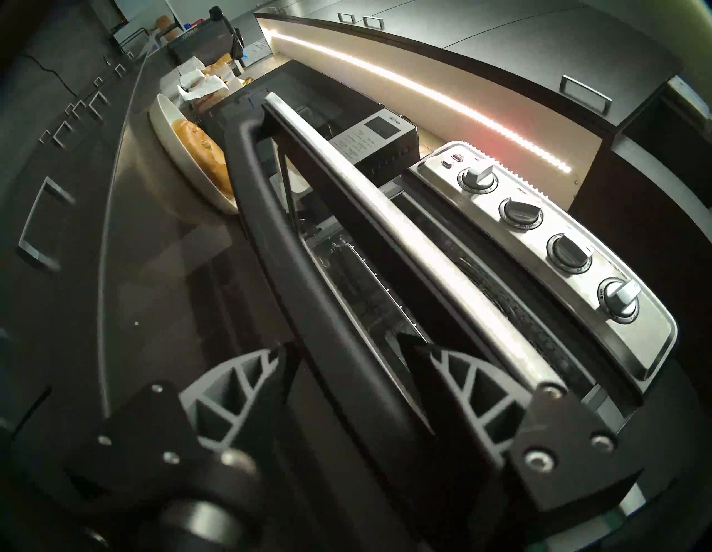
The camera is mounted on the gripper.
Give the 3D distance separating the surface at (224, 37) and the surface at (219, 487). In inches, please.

Approximately 68.1 in.

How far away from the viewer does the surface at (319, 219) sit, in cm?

Approximately 38.3 cm.

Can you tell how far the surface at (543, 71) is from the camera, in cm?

Approximately 46.7 cm.

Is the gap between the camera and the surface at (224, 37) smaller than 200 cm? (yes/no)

Yes.

